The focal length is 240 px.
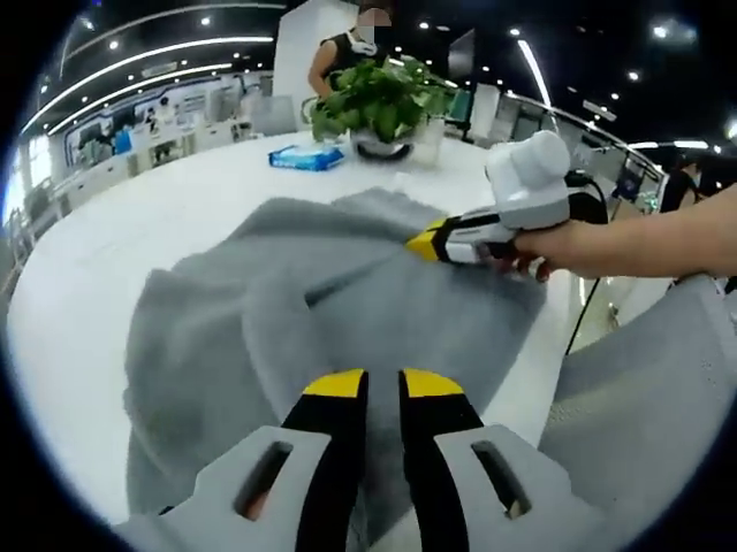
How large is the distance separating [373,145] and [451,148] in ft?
2.245

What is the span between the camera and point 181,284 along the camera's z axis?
0.170 metres

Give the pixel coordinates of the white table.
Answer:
(81, 265)

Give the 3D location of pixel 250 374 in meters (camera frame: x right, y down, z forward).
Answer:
(-0.083, 0.069, 0.132)

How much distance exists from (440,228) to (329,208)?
133mm

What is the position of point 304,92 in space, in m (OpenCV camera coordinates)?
(-0.963, -2.276, 2.468)

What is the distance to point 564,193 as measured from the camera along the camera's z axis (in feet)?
0.455

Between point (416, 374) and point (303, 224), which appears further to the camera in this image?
point (303, 224)

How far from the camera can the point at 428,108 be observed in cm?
50.8

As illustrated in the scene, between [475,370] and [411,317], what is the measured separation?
6.9cm

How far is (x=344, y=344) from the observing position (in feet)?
0.569

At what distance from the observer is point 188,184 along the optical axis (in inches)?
16.47

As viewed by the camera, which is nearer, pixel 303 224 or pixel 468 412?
pixel 468 412

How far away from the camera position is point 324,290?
0.213 metres

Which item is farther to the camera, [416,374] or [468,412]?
[416,374]

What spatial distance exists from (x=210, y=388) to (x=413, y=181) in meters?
0.519

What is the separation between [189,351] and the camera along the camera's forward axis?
12.8cm

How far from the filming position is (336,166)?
54.9 centimetres
